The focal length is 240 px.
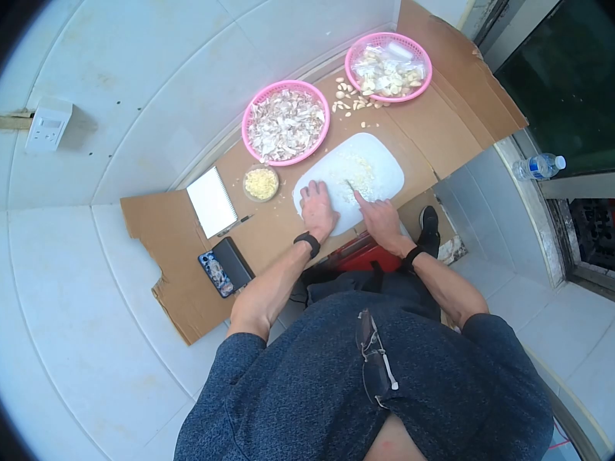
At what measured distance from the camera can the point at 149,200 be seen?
2.081ft

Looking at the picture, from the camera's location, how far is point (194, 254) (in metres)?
0.687

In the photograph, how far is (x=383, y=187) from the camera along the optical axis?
635 millimetres

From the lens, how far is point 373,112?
622 mm

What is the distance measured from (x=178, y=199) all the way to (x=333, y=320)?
2.152 feet

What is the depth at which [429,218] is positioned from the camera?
1295mm

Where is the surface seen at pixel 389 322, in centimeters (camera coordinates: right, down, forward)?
(9.8, 11.0, 25.5)

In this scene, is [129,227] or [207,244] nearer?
[129,227]

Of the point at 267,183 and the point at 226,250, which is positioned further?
the point at 226,250

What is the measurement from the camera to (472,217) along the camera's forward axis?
97.7 centimetres

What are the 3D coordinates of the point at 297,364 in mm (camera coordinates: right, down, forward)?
(-14, 157, 247)

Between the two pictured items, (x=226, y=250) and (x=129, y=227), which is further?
(x=226, y=250)

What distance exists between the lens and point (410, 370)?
187 mm

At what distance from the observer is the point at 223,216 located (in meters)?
0.737

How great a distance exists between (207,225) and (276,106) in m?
0.439

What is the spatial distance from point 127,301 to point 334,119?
0.749 metres

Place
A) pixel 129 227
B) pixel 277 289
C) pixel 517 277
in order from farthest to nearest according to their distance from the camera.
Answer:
pixel 517 277, pixel 129 227, pixel 277 289

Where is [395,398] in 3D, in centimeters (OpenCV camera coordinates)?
(7.3, 14.3, 15.3)

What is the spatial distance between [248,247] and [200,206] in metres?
0.226

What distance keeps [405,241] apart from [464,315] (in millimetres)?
239

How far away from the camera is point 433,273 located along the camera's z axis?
1.454 feet

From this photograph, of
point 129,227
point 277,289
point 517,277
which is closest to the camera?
point 277,289

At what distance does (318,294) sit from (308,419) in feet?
1.295
